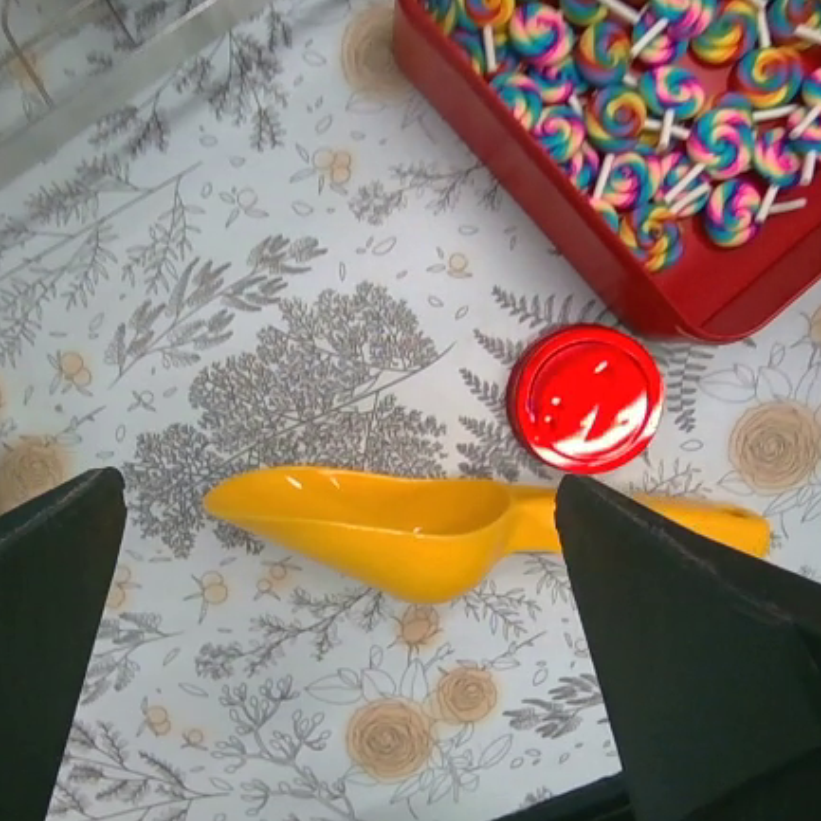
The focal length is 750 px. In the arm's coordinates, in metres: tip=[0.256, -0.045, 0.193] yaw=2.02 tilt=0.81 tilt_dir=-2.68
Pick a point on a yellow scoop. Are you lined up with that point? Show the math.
Yellow scoop: at (421, 541)
Spot straight below the gripper: (349, 413)
Gap right in the picture ≈ 0.027 m
Gap up in the picture ≈ -0.041 m
Picture right, in the arm's axes = (cos(yaw), sin(yaw)) = (cos(2.02), sin(2.02)) = (-0.434, 0.901)
Picture up, in the arm's axes = (-sin(yaw), cos(yaw)) = (-0.901, -0.434)
Move = gap right × picture right + gap up × picture up = 0.027 × (-0.434, 0.901) + (-0.041) × (-0.901, -0.434) = (0.025, 0.042) m
Target = tip + move = (0.256, -0.045) + (0.025, 0.042) = (0.281, -0.003) m
Distance to move = √(0.025² + 0.042²) = 0.049 m
Lined up (within 0.02 m)? 0.049 ≥ 0.02, so no
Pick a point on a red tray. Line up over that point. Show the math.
Red tray: at (721, 294)
Spot straight below the gripper: (349, 413)
Gap right in the picture ≈ 0.158 m
Gap up in the picture ≈ 0.051 m
Picture right, in the arm's axes = (cos(yaw), sin(yaw)) = (cos(2.02), sin(2.02)) = (-0.434, 0.901)
Picture up, in the arm's axes = (-sin(yaw), cos(yaw)) = (-0.901, -0.434)
Move = gap right × picture right + gap up × picture up = 0.158 × (-0.434, 0.901) + 0.051 × (-0.901, -0.434) = (-0.115, 0.120) m
Target = tip + move = (0.256, -0.045) + (-0.115, 0.120) = (0.141, 0.075) m
Distance to move = √((-0.115)² + 0.120²) = 0.166 m
Lined up already (within 0.02 m)? 0.166 ≥ 0.02, so no
